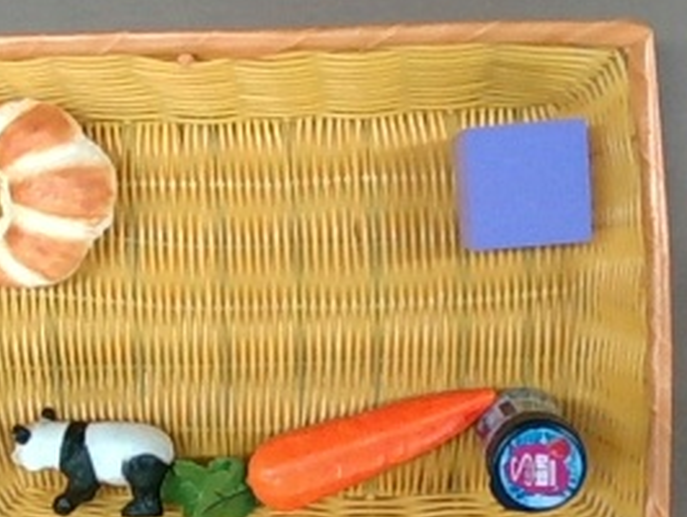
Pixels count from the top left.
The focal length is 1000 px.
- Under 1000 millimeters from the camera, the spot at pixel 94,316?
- Yes.
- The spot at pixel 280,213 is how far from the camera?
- Roughly 564 millimeters.
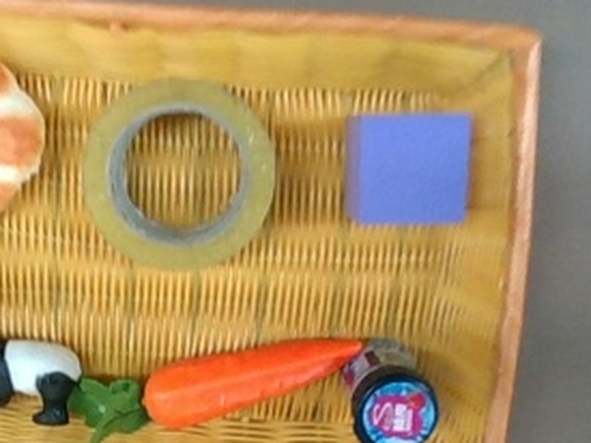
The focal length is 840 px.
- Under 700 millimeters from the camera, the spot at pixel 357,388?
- Yes.
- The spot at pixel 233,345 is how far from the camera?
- Roughly 546 millimeters.
